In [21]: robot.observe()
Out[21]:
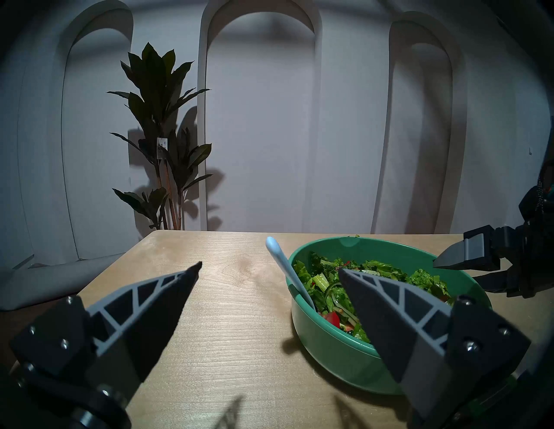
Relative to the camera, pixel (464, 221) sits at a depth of 5.4ft.
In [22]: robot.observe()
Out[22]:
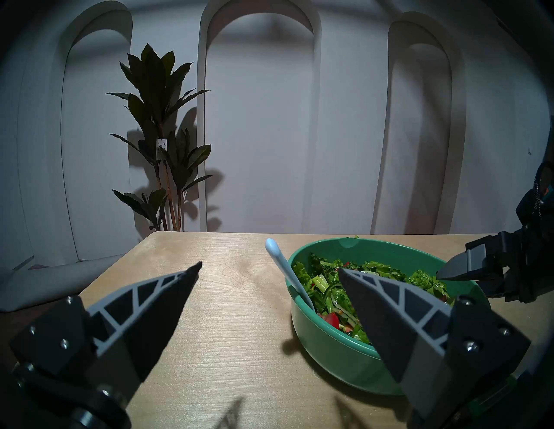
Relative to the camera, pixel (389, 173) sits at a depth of 5.6ft.
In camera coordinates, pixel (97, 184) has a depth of 5.1ft.
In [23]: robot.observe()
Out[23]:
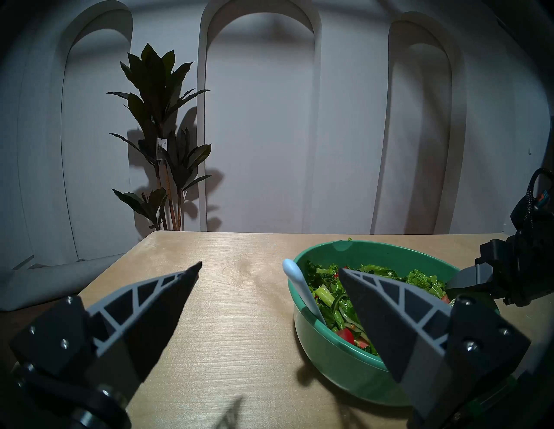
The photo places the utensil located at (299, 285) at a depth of 0.4ft.
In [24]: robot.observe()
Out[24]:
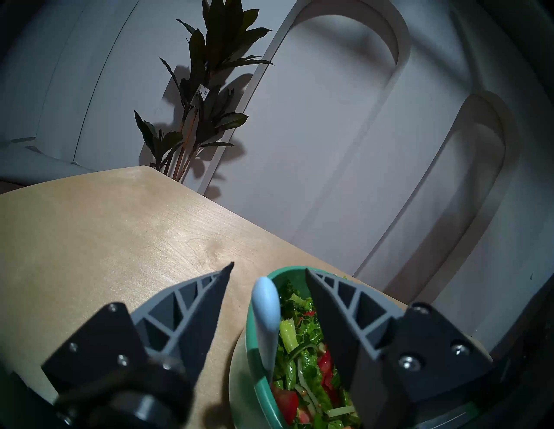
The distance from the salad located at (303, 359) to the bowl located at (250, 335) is 0.2ft.
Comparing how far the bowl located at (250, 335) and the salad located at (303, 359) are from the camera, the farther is the salad.
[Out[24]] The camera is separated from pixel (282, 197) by 5.3ft.
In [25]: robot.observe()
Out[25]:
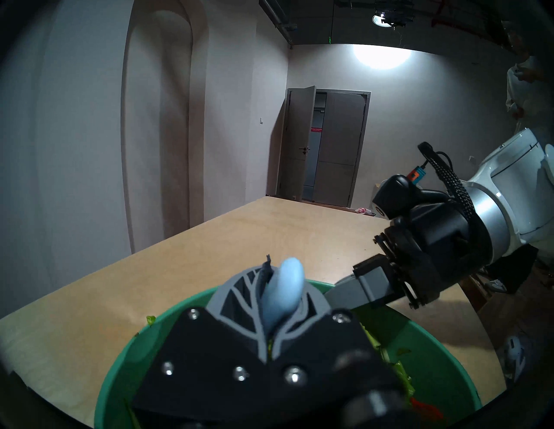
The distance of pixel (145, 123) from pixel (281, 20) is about 10.3ft.
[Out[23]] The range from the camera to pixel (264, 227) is 5.7ft.
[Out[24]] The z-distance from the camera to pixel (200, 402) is 0.4ft.
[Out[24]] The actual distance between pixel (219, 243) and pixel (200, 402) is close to 0.8ft.
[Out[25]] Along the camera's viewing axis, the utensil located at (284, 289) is 0.3ft out.
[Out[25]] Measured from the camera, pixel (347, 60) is 11.7ft away.
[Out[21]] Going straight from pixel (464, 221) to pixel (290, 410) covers 7.5ft.
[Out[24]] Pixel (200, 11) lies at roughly 4.1ft from the camera.
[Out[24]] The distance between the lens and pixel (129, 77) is 4.7ft.
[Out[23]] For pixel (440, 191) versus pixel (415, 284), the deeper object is pixel (440, 191).
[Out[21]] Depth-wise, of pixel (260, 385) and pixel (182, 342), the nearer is pixel (260, 385).
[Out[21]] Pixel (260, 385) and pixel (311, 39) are 6.3ft apart.
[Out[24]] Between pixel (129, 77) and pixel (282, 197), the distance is 5.1ft.
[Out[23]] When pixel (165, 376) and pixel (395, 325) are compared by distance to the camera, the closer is pixel (395, 325).
